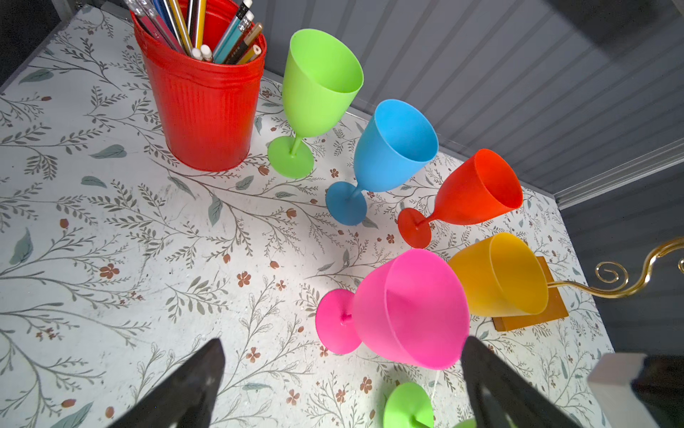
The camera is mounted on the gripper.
What depth does the camera see point 561,137 at?
Roughly 22.8 inches from the viewpoint.
What depth does the camera see point 389,54 at?
Roughly 17.1 inches from the viewpoint.
What depth does the camera see point 160,348 at?
Roughly 9.3 inches from the viewpoint.
What depth does the camera see point 205,193 at?
Roughly 12.3 inches from the viewpoint.
What depth does the camera see point 235,170 at?
Roughly 13.4 inches from the viewpoint.
What depth does the camera see point 214,207 at?
Roughly 12.2 inches from the viewpoint.
